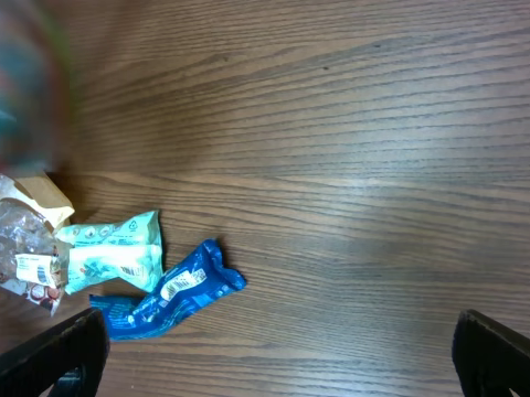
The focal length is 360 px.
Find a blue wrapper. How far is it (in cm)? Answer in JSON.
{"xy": [199, 281], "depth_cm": 33.4}
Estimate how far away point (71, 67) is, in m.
0.414
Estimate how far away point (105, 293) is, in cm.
41.4
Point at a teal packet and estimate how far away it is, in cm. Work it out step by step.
Location: (116, 251)
Edge pixels: (68, 266), (161, 249)
Apparent size = √((161 - 68)² + (266 - 249)²) = 95 px
True size ≈ 10.1 cm
Depth = focal length × true size / apparent size = 360 × 10.1 / 95 = 38.3 cm
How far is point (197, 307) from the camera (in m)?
0.352
